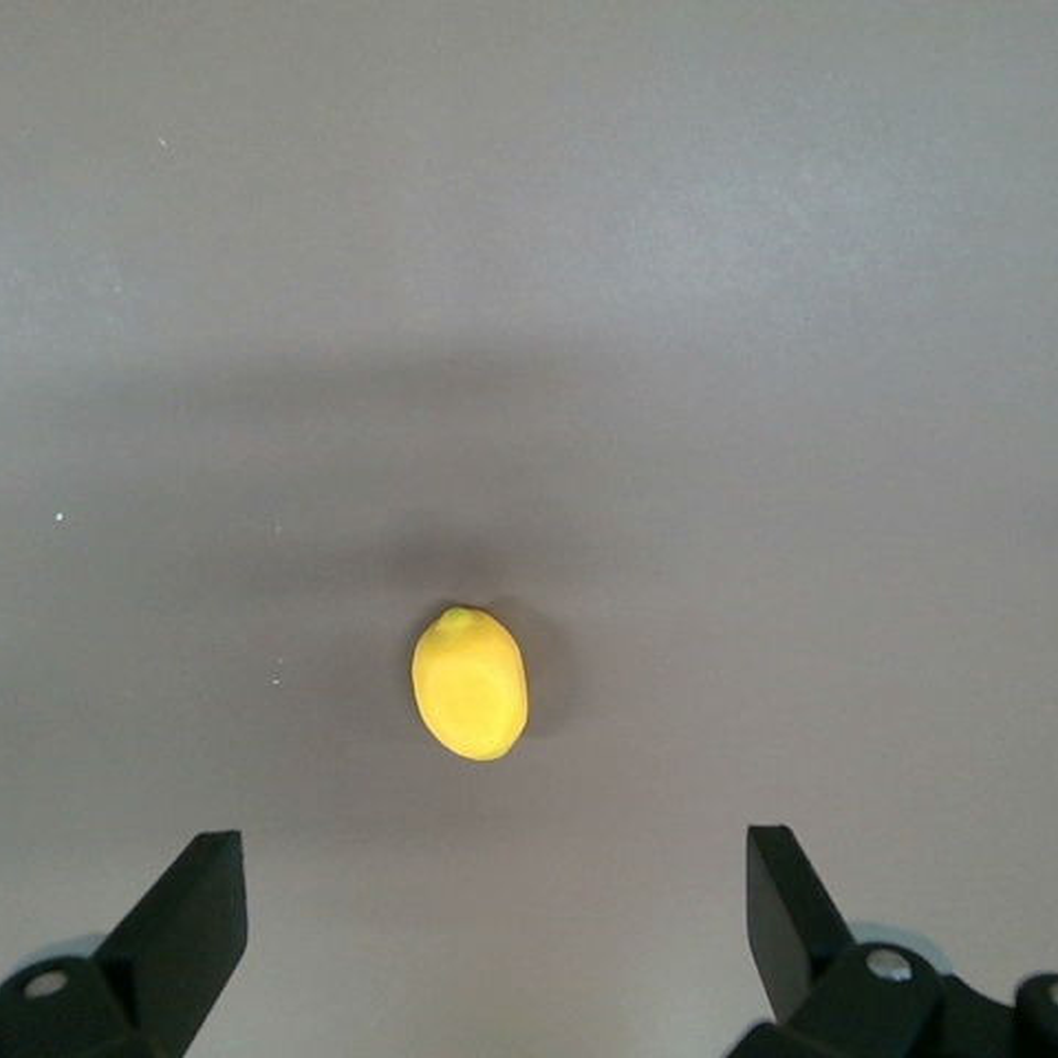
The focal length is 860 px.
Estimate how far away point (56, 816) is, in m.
0.553
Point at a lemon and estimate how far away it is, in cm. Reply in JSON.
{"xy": [470, 677], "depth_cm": 45.7}
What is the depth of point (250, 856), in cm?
55.5
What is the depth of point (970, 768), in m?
0.516
